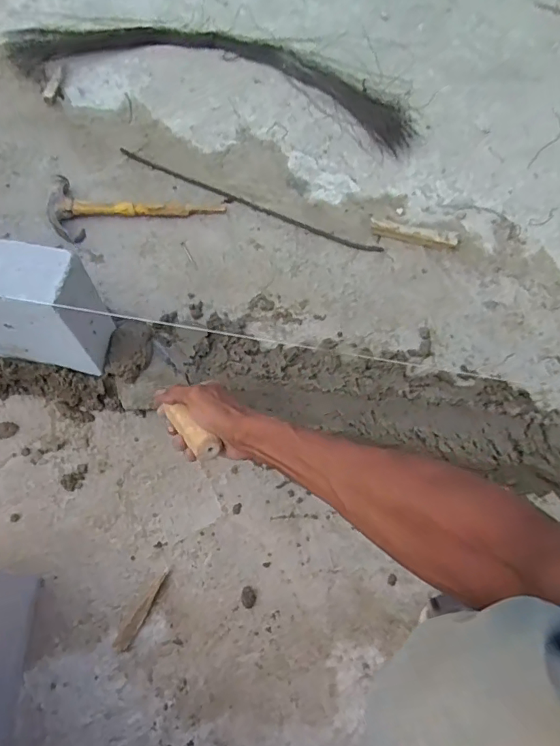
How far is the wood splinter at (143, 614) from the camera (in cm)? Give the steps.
Opposite edges: (167, 568), (118, 652)
Physical size ≈ 11.6 cm
Size in the image = √((167 − 118)² + (652 − 568)²) = 97 px
Focal length ≈ 490 px
Depth = focal length × physical size / size in the image = 490 × 11.6 / 97 = 58.6 cm
